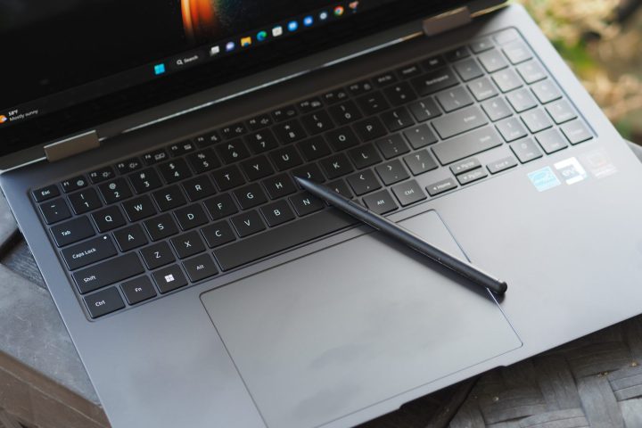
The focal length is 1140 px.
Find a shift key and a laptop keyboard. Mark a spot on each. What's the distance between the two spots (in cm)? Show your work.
Shift key: pixel (108, 273), depth ~ 66.6 cm
Laptop keyboard: pixel (309, 140), depth ~ 71.8 cm
Difference across the image ~ 14.2 cm
Depth difference = 71.8 - 66.6 = 5.2 cm
Total distance = sqrt(difference across the image**2 + depth difference**2) = sqrt(14.2**2 + 5.2**2) = 15.1 cm
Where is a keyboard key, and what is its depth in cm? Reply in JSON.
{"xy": [282, 238], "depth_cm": 68.2}
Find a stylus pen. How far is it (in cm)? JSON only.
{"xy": [404, 235], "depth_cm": 67.2}
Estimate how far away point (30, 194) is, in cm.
68.8
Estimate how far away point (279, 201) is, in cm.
69.5
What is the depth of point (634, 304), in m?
0.663
